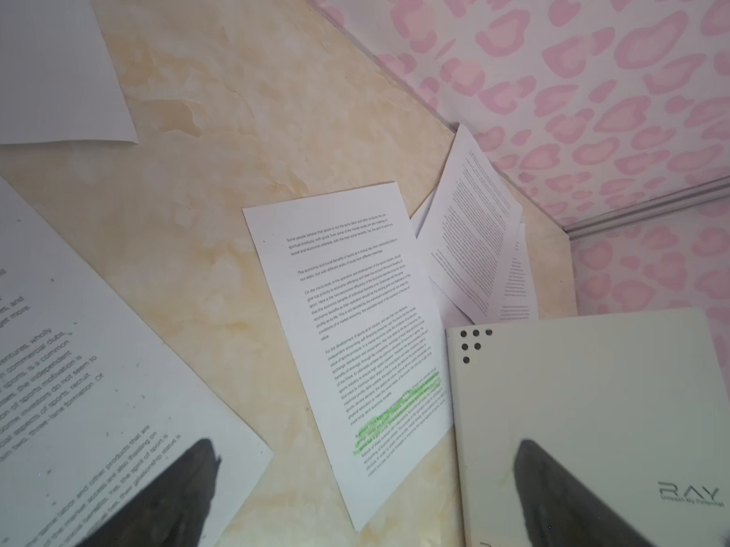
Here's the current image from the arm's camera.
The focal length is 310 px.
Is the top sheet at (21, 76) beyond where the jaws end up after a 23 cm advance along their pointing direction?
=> nope
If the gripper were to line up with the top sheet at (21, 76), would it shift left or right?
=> left
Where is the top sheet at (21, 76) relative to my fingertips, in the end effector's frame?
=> 21.8 cm to the left / 10.7 cm up / 17.7 cm forward
